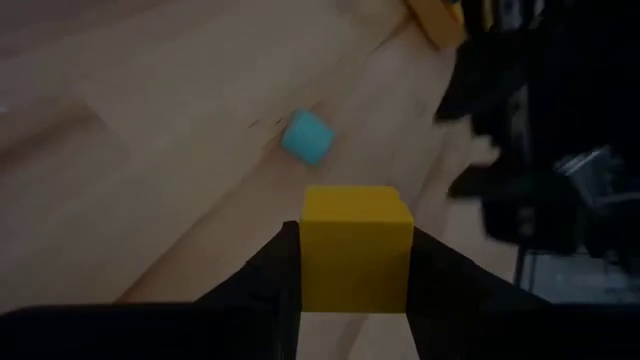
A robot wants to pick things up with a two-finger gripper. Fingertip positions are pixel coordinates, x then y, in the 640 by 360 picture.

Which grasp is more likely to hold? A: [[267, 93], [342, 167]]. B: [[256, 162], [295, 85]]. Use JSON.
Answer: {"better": "A", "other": "slips"}

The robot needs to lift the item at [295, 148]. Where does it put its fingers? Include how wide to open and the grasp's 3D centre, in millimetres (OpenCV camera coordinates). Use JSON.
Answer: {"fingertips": [[277, 97], [328, 178]], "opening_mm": 70, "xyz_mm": [-14, -33, 241]}

